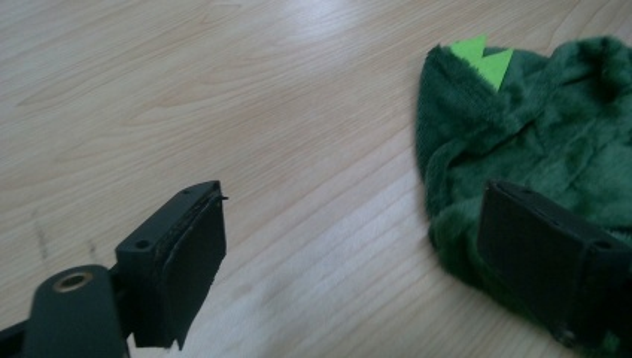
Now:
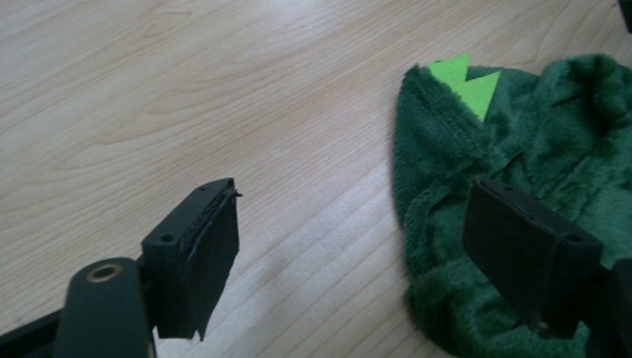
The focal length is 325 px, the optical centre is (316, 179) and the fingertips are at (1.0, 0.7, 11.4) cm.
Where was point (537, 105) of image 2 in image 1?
[548, 77]
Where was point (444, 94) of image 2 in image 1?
[463, 67]
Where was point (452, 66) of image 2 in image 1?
[471, 45]
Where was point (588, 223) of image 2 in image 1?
[594, 171]
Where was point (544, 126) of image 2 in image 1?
[555, 98]
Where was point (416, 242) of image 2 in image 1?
[436, 187]
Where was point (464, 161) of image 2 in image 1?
[480, 125]
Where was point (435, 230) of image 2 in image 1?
[455, 182]
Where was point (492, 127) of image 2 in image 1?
[506, 95]
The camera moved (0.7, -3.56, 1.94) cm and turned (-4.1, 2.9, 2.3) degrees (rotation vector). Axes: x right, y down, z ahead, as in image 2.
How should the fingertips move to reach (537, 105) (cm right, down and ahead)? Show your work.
Match in image 1: (548, 77)
Lens distortion: small
With the camera's turn undone = (548, 77) rotated by (4.1, -2.9, -2.3) degrees = (525, 46)
Parallax in y = 46 - 105 = -59 px
Pixels from centre = 46 - 179 = -133 px
Depth = (focal length * move down - pixels from centre * move ahead) / parallax = (325 * (-3.56) - (-133) * 1.94) / (-59) = (-1157 - (-258.02)) / (-59) = -898.98 / (-59) = 15.2 cm
Right of the camera = (x - centre x) * depth / focal length = (537 - 316) * 15.2 / 325 = 10.3 cm
Down from the camera = (y - centre y) * depth / focal length = (105 - 179) * 15.2 / 325 = -3.5 cm
From the fingertips = (right, down, depth) - fingertips = (10.3, -3.5, 15.2) - (1.0, 0.7, 11.4) = (9.3, -4.2, 3.8) cm
If I closed now, would that point be between the fingertips? no
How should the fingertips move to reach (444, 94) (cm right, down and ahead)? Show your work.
Match in image 1: (463, 67)
Lens distortion: small
With the camera's turn undone = (463, 67) rotated by (4.1, -2.9, -2.3) degrees = (442, 37)
Parallax in y = 37 - 94 = -57 px
Pixels from centre = 37 - 179 = -142 px
Depth = (focal length * move down - pixels from centre * move ahead) / parallax = (325 * (-3.56) - (-142) * 1.94) / (-57) = (-1157 - (-275.48)) / (-57) = -881.52 / (-57) = 15.5 cm
Right of the camera = (x - centre x) * depth / focal length = (444 - 316) * 15.5 / 325 = 6.1 cm
Down from the camera = (y - centre y) * depth / focal length = (94 - 179) * 15.5 / 325 = -4.1 cm
From the fingertips = (right, down, depth) - fingertips = (6.1, -4.1, 15.5) - (1.0, 0.7, 11.4) = (5.1, -4.8, 4.1) cm
If I closed now, would that point be between the fingertips? no
